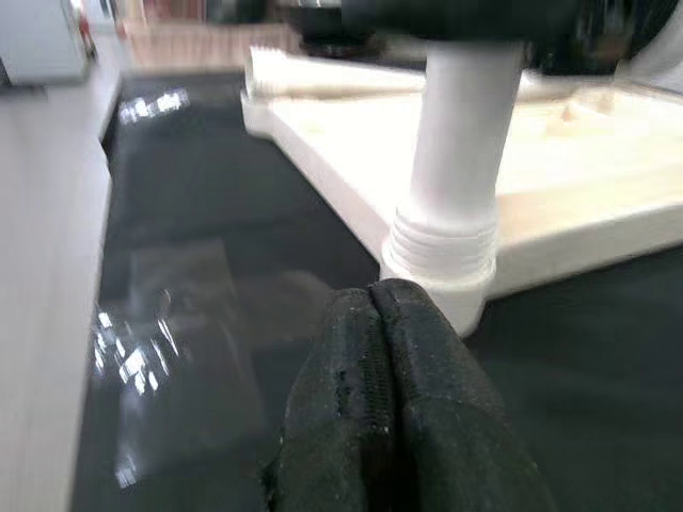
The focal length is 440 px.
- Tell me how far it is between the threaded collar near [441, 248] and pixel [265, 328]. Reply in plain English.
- Straight-line distance, the threaded collar near [441, 248] to pixel [265, 328]: 0.095 m.
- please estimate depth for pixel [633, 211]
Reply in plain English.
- From the viewpoint of this photo, pixel [633, 211] is 0.233 m away.
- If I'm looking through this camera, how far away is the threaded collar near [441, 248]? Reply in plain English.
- By my estimate, the threaded collar near [441, 248] is 0.171 m from the camera.
